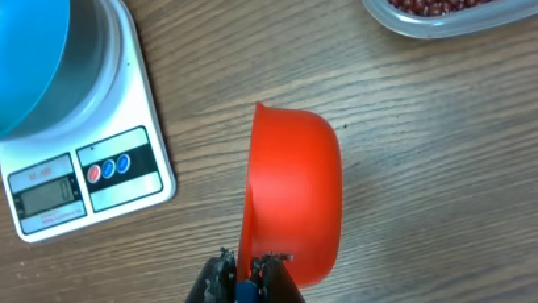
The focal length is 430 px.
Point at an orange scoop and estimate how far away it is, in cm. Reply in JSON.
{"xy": [292, 198], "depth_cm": 12.5}
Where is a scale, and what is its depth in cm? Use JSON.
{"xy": [87, 173], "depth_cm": 35.5}
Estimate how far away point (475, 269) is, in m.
0.287
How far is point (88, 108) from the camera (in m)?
0.344
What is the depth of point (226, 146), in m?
0.346
